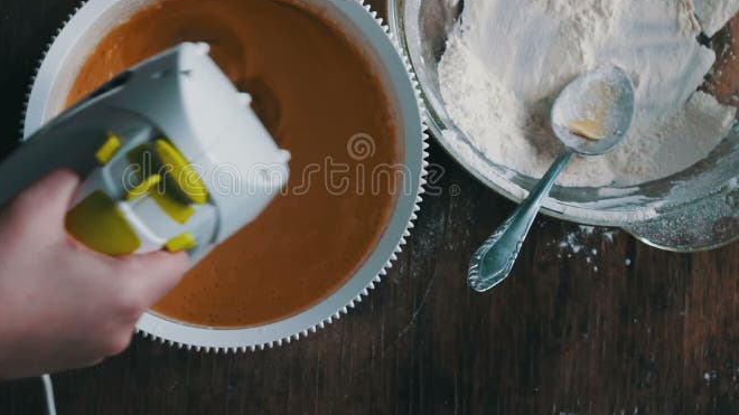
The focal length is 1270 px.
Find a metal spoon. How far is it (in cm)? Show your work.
Location: (578, 132)
Endpoints: (473, 289), (620, 69)
Size in pixels = √((620 - 473)² + (289 - 69)²) = 265 px
Physical size ≈ 14.6 cm
Distance = focal length × physical size / size in pixels = 1270 × 14.6 / 265 = 70.0 cm
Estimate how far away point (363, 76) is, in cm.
70.5
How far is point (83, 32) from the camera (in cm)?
68.1
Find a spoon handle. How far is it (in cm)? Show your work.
Location: (511, 234)
Endpoints: (473, 289), (569, 150)
Size in pixels = √((569 - 473)² + (289 - 150)²) = 169 px
Physical size ≈ 9.0 cm
Distance = focal length × physical size / size in pixels = 1270 × 9.0 / 169 = 67.6 cm
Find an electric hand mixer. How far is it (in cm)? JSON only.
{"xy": [143, 163], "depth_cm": 55.9}
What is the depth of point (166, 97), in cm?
56.1
